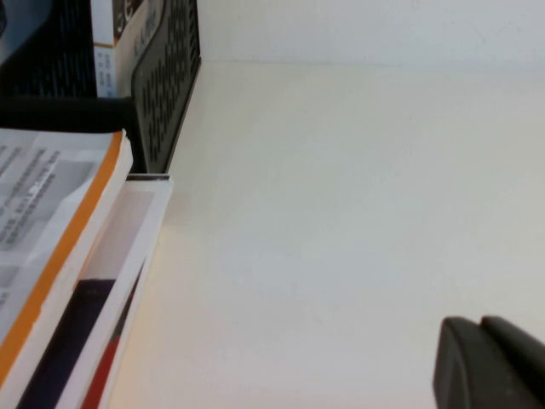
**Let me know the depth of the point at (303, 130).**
0.484 meters

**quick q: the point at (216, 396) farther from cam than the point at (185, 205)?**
no

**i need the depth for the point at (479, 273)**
0.351 meters

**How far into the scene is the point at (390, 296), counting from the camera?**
0.334 meters

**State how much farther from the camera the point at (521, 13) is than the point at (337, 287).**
0.224 meters

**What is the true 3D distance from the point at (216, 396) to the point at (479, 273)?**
0.194 meters

